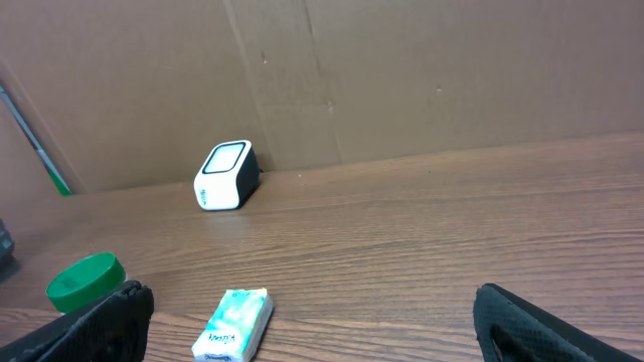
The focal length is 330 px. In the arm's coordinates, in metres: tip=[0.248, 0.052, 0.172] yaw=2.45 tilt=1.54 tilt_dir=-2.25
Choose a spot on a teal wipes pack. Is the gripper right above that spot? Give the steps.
Teal wipes pack: pixel (226, 342)
Going straight down, the gripper lands: below the image
Gap right in the image ≈ -0.121 m
Gap up in the image ≈ 0.124 m
Image right, in the arm's axes = (cos(yaw), sin(yaw)) = (cos(2.45), sin(2.45)) = (-0.770, 0.638)
Image up, in the arm's axes = (-sin(yaw), cos(yaw)) = (-0.638, -0.770)
Move = gap right × image right + gap up × image up = -0.121 × (-0.770, 0.638) + 0.124 × (-0.638, -0.770) = (0.014, -0.173) m
Goal = tip + move = (0.248, 0.052) + (0.014, -0.173) = (0.262, -0.121) m
Distance to move = √(0.014² + (-0.173)²) = 0.174 m
Lined up (within 0.02 m)? 0.174 ≥ 0.02, so no
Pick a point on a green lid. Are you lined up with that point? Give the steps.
Green lid: pixel (95, 276)
Going straight down, the gripper lands: below the image
Gap right in the image ≈ -0.261 m
Gap up in the image ≈ 0.182 m
Image right, in the arm's axes = (cos(yaw), sin(yaw)) = (cos(2.45), sin(2.45)) = (-0.770, 0.638)
Image up, in the arm's axes = (-sin(yaw), cos(yaw)) = (-0.638, -0.770)
Move = gap right × image right + gap up × image up = -0.261 × (-0.770, 0.638) + 0.182 × (-0.638, -0.770) = (0.085, -0.307) m
Goal = tip + move = (0.248, 0.052) + (0.085, -0.307) = (0.333, -0.255) m
Distance to move = √(0.085² + (-0.307)²) = 0.319 m
Lined up (within 0.02 m)? 0.319 ≥ 0.02, so no
